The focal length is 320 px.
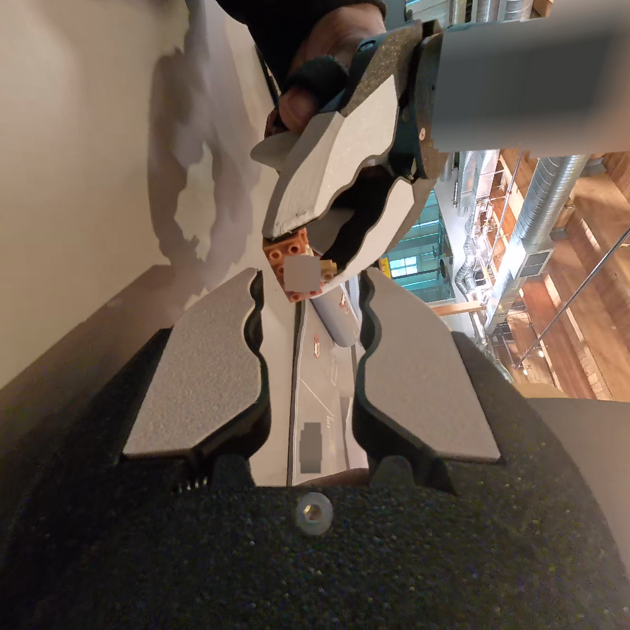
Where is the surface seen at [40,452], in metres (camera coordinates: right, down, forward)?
(-0.071, 0.035, 0.085)

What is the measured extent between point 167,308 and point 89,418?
0.245ft

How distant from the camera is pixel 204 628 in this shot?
0.042 m

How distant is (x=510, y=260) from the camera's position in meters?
4.544

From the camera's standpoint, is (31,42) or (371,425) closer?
(371,425)

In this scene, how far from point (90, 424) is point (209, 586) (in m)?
0.042

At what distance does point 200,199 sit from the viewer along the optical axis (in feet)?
0.566

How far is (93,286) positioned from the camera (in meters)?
0.105

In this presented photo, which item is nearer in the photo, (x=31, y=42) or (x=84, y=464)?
(x=84, y=464)

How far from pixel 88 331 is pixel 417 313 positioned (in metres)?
0.105

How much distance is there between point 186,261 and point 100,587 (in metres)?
0.131

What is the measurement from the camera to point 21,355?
83 mm

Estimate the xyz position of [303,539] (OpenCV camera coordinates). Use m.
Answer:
(-0.002, 0.033, 0.049)

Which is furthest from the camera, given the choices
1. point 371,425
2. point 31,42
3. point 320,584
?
point 31,42

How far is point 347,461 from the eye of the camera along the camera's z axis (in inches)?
15.67

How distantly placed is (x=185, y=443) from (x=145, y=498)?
1.1cm

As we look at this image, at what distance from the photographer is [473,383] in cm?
7.9

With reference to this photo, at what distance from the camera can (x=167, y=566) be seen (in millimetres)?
46

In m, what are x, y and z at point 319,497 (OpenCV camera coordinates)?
(0.001, 0.029, 0.054)

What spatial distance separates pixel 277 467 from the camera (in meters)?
0.215

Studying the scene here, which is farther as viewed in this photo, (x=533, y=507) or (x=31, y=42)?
(x=31, y=42)

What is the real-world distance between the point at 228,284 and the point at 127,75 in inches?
4.31

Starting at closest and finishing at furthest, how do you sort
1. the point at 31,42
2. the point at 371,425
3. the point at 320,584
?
the point at 320,584
the point at 371,425
the point at 31,42
